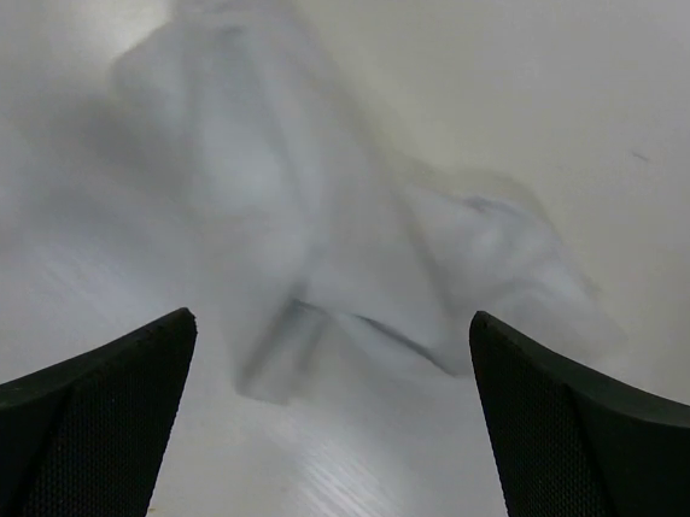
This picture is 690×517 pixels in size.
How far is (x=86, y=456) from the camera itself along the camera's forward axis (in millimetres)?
88

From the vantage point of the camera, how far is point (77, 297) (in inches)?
12.19

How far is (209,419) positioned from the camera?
1.077 feet

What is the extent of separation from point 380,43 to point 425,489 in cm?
31.4

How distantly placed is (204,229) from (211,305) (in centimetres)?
5.1

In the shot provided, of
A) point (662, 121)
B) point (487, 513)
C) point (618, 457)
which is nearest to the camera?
point (618, 457)

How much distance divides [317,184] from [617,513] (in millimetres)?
262

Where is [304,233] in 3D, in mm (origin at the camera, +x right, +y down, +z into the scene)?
(-27, -17, 313)

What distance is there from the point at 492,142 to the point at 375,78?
0.088 metres

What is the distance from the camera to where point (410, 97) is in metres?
0.304

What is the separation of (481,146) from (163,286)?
230 mm

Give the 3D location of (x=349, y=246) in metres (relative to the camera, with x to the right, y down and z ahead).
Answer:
(0.003, -0.008, 0.316)

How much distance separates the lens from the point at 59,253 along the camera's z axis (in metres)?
0.305

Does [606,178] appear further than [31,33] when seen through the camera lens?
Yes

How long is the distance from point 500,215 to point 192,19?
233 millimetres

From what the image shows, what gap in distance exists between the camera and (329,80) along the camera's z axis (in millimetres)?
300

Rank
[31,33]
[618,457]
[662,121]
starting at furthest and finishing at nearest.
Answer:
[662,121] > [31,33] > [618,457]

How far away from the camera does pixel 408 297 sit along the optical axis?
0.325m

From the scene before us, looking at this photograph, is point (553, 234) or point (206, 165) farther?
point (553, 234)

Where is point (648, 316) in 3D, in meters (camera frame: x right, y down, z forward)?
(0.221, 0.042, 0.340)

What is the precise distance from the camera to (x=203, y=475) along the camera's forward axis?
334 millimetres

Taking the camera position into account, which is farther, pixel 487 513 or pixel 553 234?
pixel 487 513

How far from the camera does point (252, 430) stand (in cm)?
33.2
